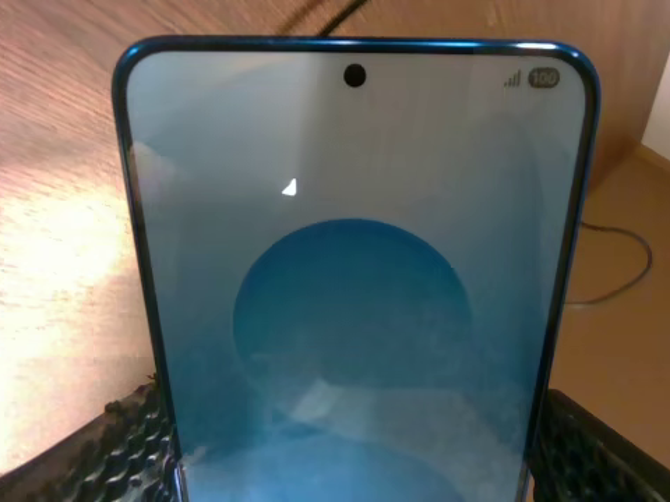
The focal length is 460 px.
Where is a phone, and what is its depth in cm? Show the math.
Position in the image: (356, 169)
Endpoints: (140, 269), (568, 269)
Apparent span = 568 − 140 = 428 px
True span ≈ 7.6 cm
Depth = focal length × true span / apparent span = 460 × 7.6 / 428 = 8.2 cm
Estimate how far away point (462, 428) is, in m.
0.09
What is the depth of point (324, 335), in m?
0.09
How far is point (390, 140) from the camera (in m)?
0.07
